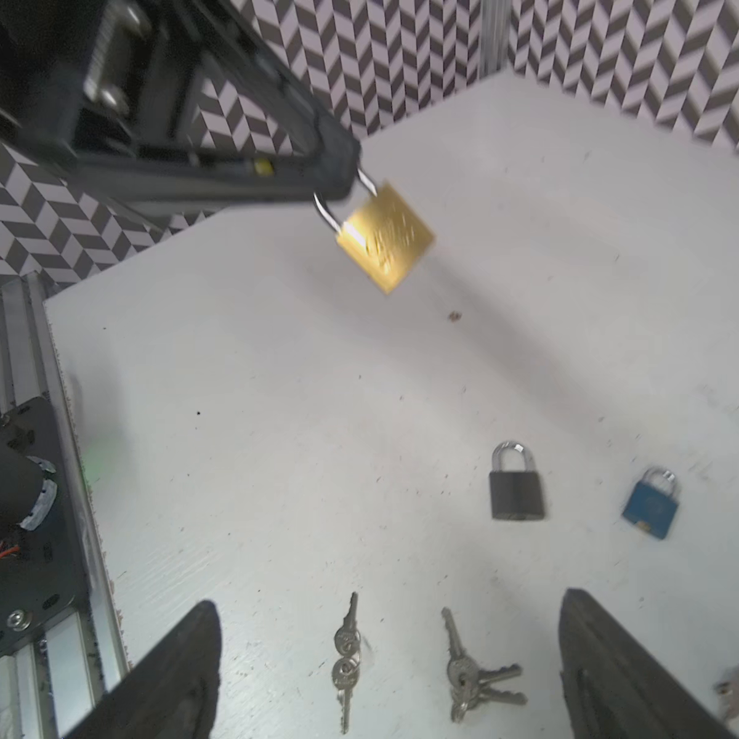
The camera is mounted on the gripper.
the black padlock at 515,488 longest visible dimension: 5.5 centimetres
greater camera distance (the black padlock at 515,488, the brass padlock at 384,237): the black padlock
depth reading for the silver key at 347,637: 24.0 centimetres
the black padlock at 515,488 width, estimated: 3.2 centimetres
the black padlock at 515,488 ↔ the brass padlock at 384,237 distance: 19.2 centimetres
